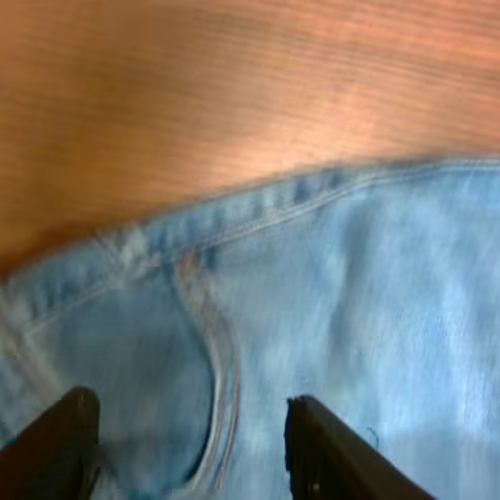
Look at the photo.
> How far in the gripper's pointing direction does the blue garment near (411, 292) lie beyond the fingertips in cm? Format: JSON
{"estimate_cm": 8.0}
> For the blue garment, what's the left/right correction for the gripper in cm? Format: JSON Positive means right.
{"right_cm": 8.5}
